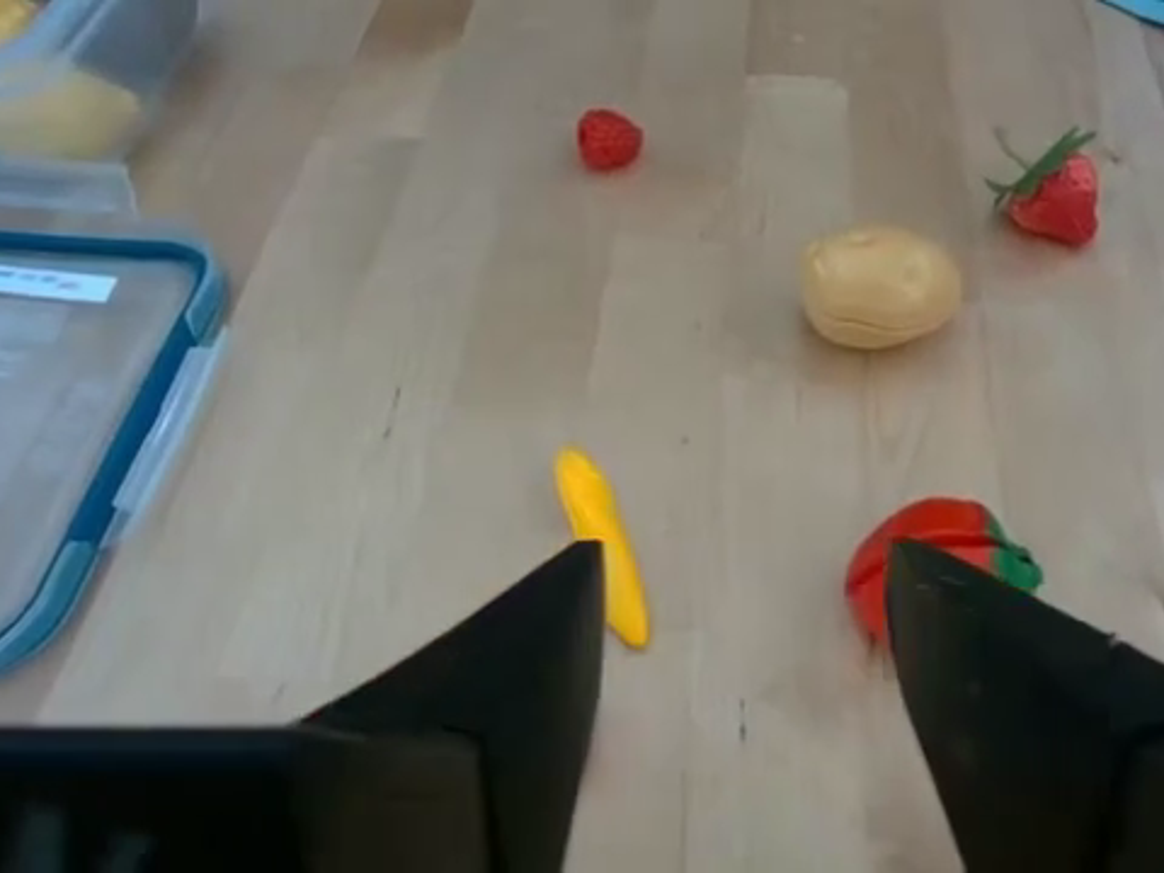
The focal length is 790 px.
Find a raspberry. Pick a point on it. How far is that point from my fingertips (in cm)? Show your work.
Where the fingertips would meet: at (729, 581), depth ≈ 11.0 cm
Raspberry: at (609, 134), depth ≈ 31.5 cm
Ahead = object depth - fingertip depth = 31.5 - 11.0 = 20.5 cm
Right of the fingertips ≈ -2.9 cm
Down from the fingertips ≈ -14.4 cm
Straight-line distance = √(ahead² + right² + down²) = √(20.5² + (-2.9)² + (-14.4)²) = 25.2 cm
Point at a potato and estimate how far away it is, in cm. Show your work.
Position in the image: (879, 275)
Edge pixels: (803, 287), (961, 287)
Apparent span = 961 - 803 = 158 px
Actual span ≈ 5.1 cm
Distance from the camera = focal length × actual span / apparent span = 790 × 5.1 / 158 = 25.5 cm
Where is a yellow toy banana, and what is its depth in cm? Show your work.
Position in the image: (583, 483)
Edge pixels: (568, 448), (642, 646)
Apparent span = √((642 - 568)² + (646 - 448)²) = 211 px
Actual span ≈ 6.6 cm
Distance from the camera = focal length × actual span / apparent span = 790 × 6.6 / 211 = 24.7 cm
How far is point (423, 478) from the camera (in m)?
0.252
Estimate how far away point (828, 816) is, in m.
0.201
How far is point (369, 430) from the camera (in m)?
0.261
